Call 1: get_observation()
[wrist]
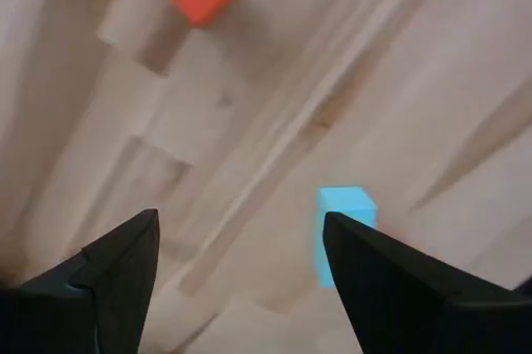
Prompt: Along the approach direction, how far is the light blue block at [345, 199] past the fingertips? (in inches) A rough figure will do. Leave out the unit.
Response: 4

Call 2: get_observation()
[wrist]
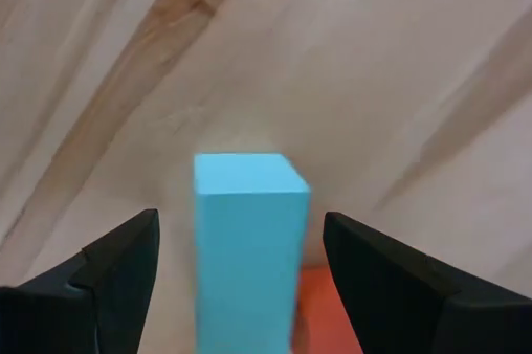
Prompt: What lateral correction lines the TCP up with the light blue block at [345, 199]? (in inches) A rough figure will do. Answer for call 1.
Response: 3 right

